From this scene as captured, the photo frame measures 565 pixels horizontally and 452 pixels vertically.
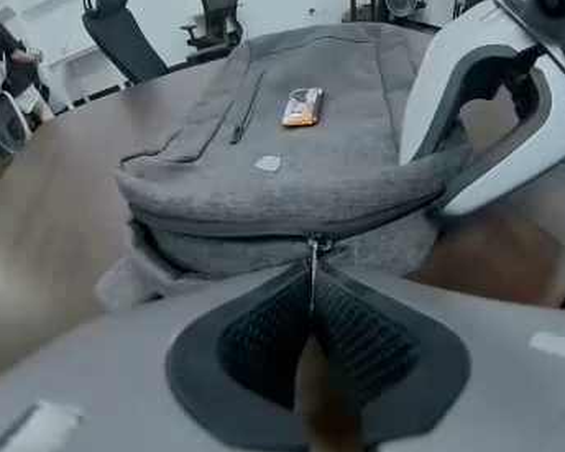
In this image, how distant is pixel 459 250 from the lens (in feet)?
0.618

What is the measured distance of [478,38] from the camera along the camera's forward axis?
8.1 centimetres

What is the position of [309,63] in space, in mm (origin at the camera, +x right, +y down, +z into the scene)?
(36, -227, 298)

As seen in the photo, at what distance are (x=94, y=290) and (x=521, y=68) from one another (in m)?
0.382

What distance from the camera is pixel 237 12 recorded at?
2324 mm

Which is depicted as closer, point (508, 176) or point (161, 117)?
point (508, 176)

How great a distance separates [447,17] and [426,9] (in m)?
0.407

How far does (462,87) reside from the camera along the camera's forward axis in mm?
104

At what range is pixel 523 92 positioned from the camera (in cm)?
10.6

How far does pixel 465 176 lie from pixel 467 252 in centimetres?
11.1

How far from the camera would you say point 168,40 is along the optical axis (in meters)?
2.333

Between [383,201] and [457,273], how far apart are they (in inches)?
4.56

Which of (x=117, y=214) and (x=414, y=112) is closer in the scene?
(x=414, y=112)

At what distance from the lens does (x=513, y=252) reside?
0.569 ft

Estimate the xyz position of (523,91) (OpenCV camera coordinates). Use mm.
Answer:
(162, -77, 105)

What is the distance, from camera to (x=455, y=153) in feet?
0.384

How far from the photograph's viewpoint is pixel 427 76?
10.5 centimetres

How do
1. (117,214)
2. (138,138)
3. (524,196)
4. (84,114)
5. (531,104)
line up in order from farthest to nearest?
1. (84,114)
2. (138,138)
3. (117,214)
4. (524,196)
5. (531,104)

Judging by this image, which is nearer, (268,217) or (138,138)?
(268,217)

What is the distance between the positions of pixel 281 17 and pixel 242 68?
3.299 m

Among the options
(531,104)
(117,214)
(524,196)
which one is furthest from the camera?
(117,214)

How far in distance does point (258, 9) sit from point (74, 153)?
3256mm

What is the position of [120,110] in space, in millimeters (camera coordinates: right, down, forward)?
(-361, -225, 456)
